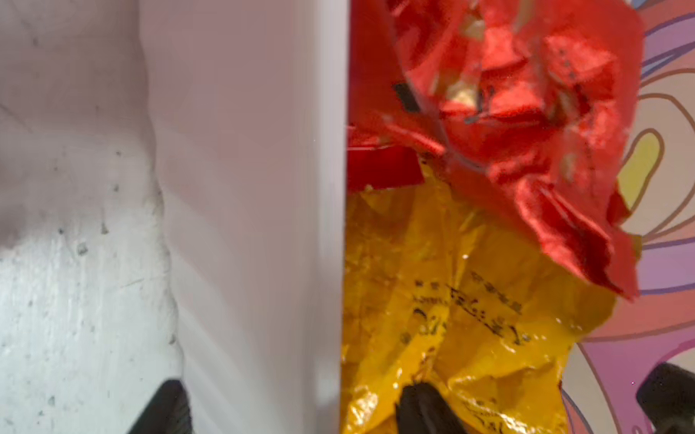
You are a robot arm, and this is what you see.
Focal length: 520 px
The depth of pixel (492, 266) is 16.3 centimetres.
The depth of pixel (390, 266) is 14.8 centimetres.
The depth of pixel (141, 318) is 13.9 centimetres.
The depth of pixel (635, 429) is 55.8 centimetres.
